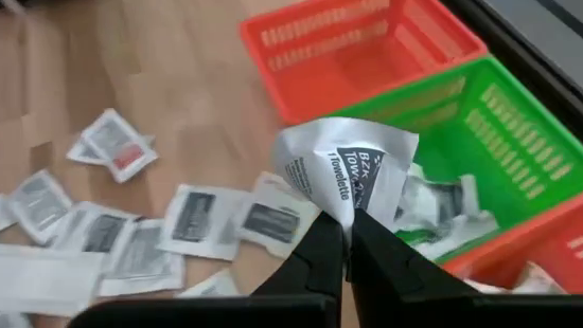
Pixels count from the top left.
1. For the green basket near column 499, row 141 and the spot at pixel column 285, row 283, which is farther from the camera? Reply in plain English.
The green basket near column 499, row 141 is the farther one.
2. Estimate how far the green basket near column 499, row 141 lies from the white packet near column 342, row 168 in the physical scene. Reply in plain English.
The distance is about 18.4 centimetres.
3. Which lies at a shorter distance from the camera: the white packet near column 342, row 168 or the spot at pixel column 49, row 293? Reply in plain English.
The white packet near column 342, row 168 is closest.
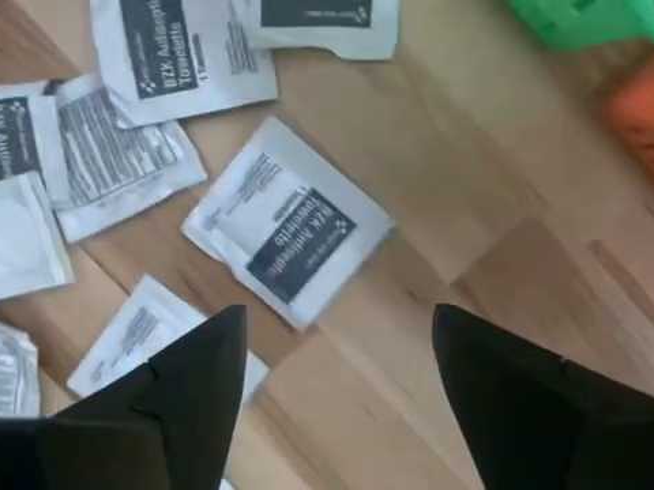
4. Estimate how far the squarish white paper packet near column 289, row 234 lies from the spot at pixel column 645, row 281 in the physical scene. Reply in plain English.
The distance is about 12.5 centimetres.
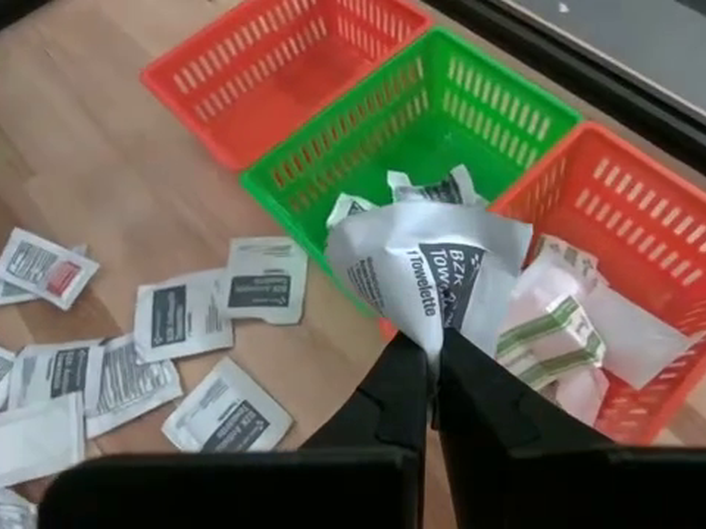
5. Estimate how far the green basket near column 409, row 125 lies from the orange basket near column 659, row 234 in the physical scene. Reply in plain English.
The distance is about 16.3 centimetres.
